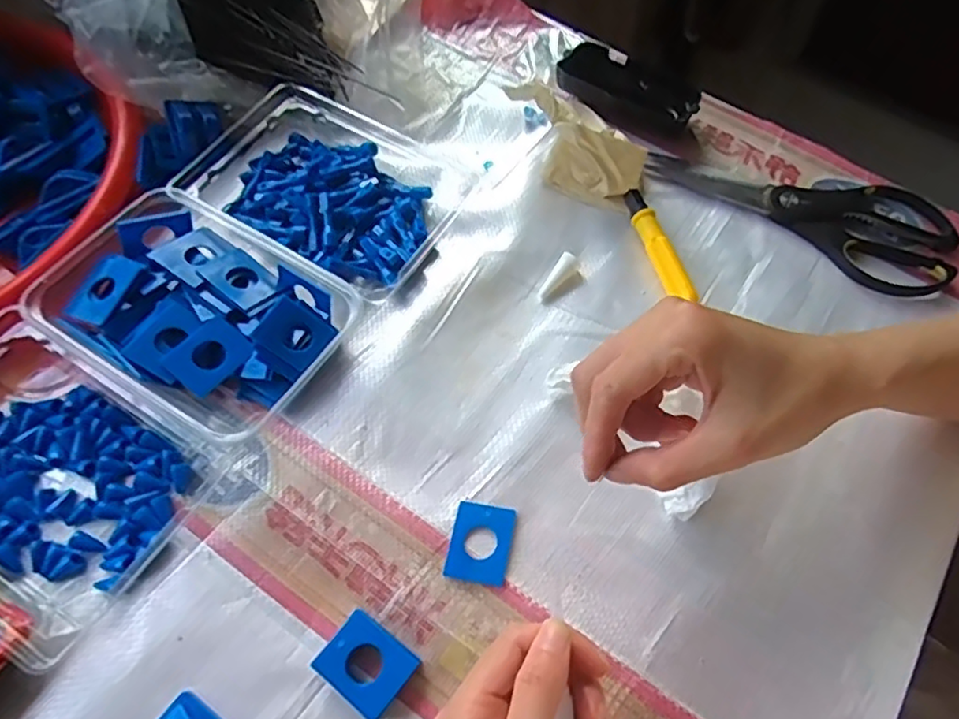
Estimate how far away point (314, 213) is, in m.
0.417
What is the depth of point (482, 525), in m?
0.339
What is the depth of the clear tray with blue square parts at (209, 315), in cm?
37.5
